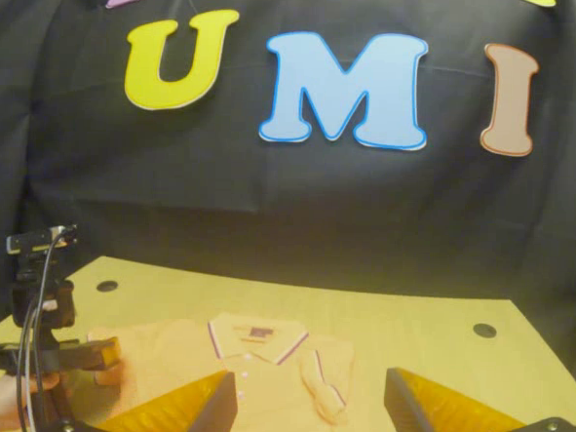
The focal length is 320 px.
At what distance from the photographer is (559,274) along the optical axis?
56.3cm

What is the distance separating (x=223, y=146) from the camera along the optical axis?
684 millimetres

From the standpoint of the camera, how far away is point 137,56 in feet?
2.194

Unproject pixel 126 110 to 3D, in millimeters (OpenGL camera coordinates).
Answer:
(-430, 323, -706)

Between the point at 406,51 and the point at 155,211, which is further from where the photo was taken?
the point at 155,211

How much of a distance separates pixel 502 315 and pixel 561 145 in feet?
1.592

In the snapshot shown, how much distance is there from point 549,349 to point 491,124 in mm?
559

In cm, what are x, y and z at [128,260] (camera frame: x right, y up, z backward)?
(-44.6, -13.1, -77.9)

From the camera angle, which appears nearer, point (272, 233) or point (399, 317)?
point (399, 317)

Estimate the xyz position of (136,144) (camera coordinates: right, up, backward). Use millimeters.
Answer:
(-388, 213, -718)

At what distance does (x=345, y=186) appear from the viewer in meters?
0.652

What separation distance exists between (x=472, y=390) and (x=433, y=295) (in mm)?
330

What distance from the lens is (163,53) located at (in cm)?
66.9

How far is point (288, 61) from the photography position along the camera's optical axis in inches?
24.63

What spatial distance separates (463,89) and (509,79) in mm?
130

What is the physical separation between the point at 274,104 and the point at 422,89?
32.4cm

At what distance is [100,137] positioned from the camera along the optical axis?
73.3 centimetres

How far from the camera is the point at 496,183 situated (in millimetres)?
580

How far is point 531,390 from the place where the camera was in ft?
1.032

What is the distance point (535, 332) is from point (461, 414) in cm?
63.3
